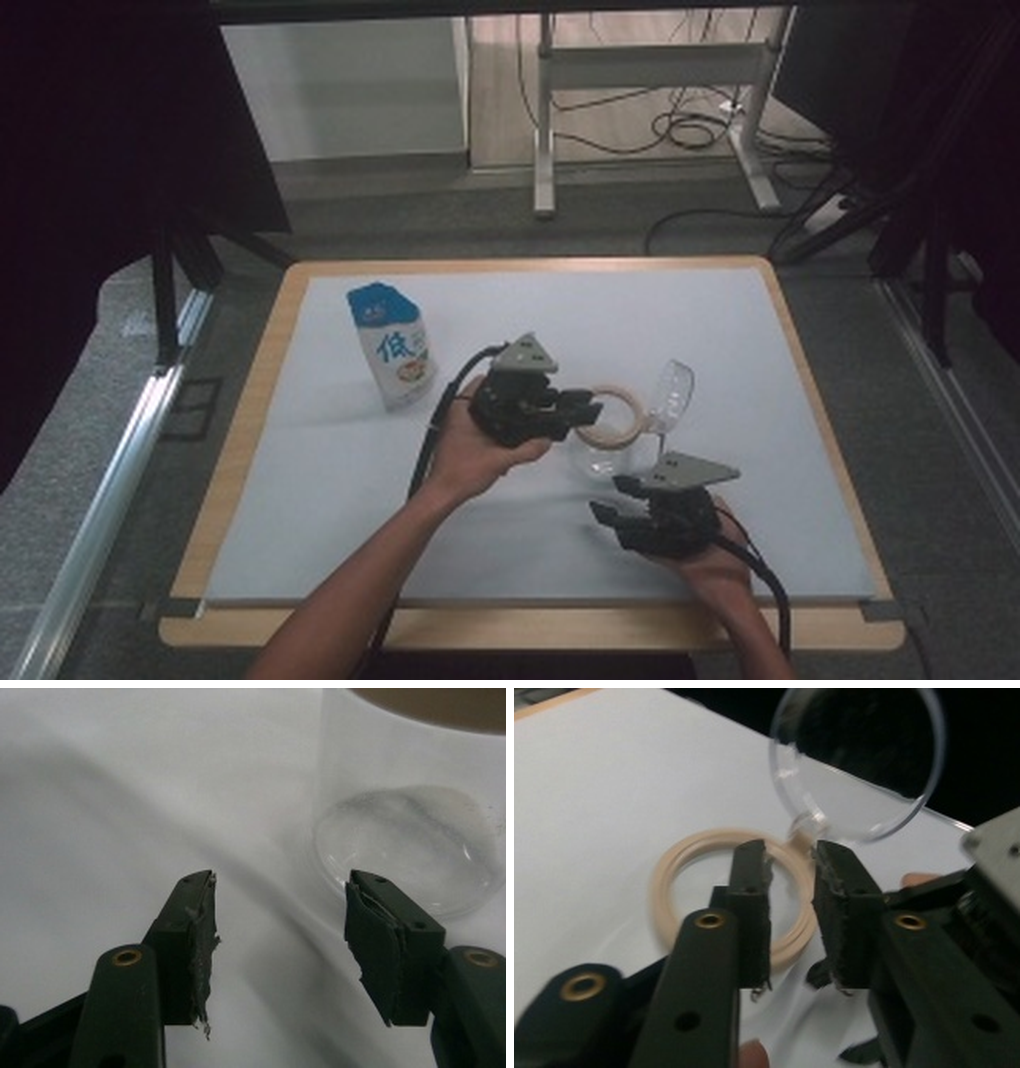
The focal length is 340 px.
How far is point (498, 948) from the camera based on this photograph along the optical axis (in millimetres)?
123

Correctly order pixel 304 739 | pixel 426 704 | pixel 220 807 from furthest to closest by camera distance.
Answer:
pixel 304 739
pixel 220 807
pixel 426 704

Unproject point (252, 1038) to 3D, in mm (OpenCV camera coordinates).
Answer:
(0, 52, 111)

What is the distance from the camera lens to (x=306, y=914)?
0.137 meters

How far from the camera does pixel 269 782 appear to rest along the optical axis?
188 mm

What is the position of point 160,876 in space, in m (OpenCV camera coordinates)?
(-0.041, 0.000, 0.153)

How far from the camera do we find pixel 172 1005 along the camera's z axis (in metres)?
0.073

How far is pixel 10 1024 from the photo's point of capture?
0.054m

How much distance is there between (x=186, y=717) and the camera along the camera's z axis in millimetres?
235

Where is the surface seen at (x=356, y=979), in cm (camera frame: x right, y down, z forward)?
(3.6, 3.6, 12.0)

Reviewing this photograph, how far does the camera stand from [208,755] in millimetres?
206

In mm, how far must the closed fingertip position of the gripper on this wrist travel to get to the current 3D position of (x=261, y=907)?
29

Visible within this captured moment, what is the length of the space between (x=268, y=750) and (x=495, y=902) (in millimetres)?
141

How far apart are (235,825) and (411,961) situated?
116mm

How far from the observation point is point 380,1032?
11.0cm

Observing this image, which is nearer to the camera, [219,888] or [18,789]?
[219,888]

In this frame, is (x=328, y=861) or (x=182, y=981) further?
(x=328, y=861)

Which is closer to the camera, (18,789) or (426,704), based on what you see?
(426,704)

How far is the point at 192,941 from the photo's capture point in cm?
7.2

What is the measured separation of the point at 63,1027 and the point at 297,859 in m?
0.113

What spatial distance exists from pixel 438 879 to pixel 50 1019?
0.142 metres

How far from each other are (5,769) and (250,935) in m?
0.192

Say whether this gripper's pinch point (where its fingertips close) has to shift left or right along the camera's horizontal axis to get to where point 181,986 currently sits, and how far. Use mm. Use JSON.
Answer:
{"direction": "left", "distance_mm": 24}

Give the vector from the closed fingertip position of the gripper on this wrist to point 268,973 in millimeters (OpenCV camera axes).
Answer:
(-3, 28, 12)

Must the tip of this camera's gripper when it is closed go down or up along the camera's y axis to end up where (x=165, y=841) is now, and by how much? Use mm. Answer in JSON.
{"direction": "up", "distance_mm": 24}

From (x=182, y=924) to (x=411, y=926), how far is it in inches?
1.86

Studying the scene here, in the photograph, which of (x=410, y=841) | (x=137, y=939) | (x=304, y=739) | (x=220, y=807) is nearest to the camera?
(x=137, y=939)
